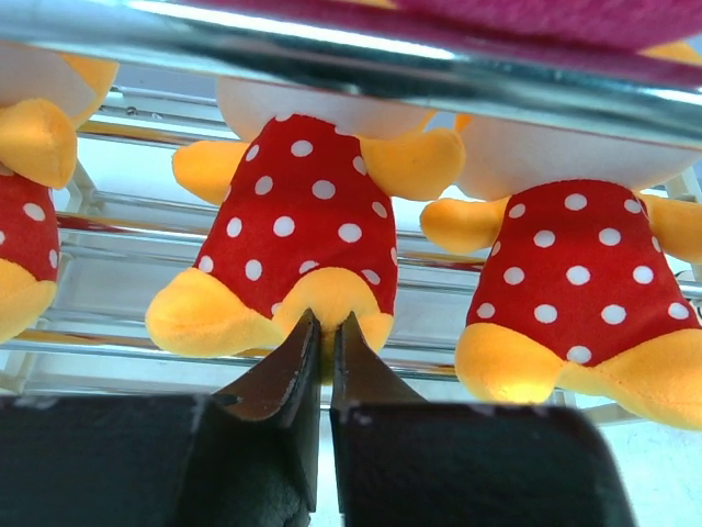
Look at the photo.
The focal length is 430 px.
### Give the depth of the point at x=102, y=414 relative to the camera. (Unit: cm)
That's 3.3 centimetres.

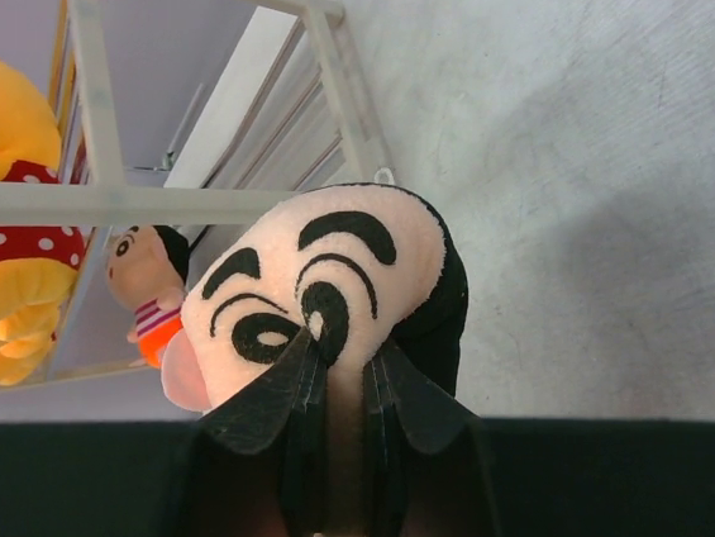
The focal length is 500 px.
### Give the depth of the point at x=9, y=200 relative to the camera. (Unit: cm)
That's 21.0 centimetres.

